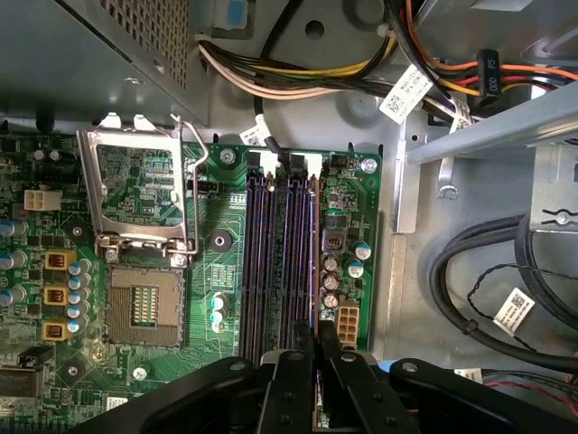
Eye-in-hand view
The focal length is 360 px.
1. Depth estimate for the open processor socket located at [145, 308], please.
Approx. 18.7 centimetres
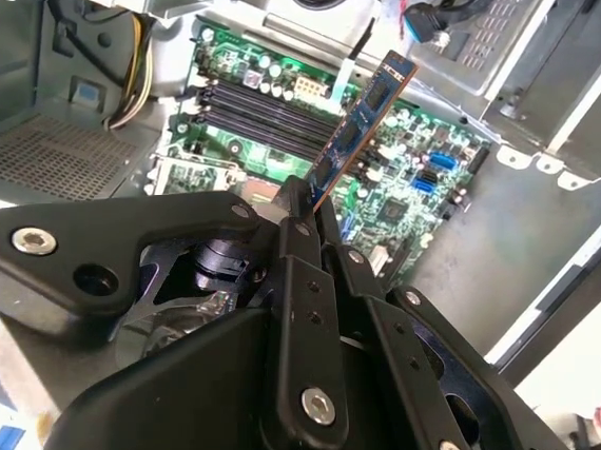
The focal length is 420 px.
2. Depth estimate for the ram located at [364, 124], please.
Approx. 13.9 centimetres
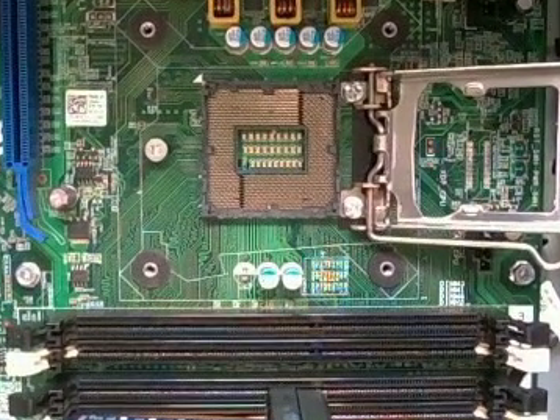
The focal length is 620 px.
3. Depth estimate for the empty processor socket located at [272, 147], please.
Approx. 19.5 centimetres
